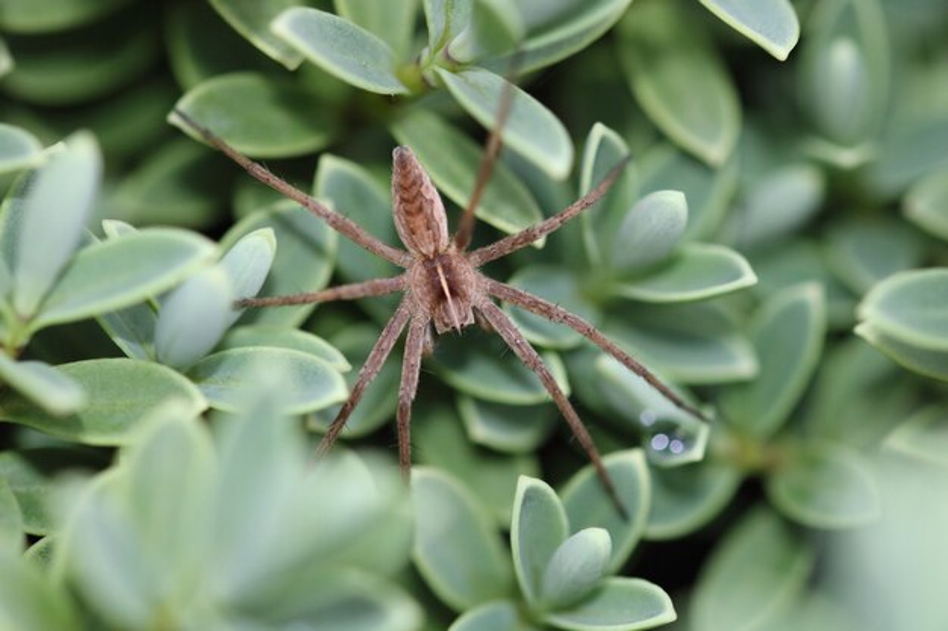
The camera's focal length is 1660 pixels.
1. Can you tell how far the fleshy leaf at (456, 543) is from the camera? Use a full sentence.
Looking through the camera, the fleshy leaf at (456, 543) is about 103 mm away.
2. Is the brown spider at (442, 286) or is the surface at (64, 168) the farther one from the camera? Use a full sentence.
Of the brown spider at (442, 286) and the surface at (64, 168), the more remote from the camera is the brown spider at (442, 286).
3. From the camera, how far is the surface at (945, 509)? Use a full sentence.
From the lens, the surface at (945, 509) is about 99 mm away.
